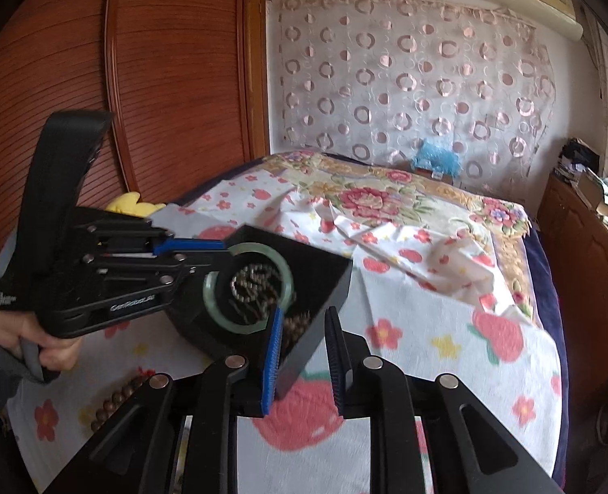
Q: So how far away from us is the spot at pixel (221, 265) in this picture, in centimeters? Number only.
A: 18.0
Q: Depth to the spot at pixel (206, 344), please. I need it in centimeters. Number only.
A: 16.9
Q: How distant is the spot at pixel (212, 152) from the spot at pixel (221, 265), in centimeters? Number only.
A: 108.0
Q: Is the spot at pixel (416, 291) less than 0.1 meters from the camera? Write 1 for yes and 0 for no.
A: 0
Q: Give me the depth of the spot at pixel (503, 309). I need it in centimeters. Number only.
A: 40.7
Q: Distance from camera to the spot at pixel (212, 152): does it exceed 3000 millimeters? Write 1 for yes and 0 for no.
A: 0
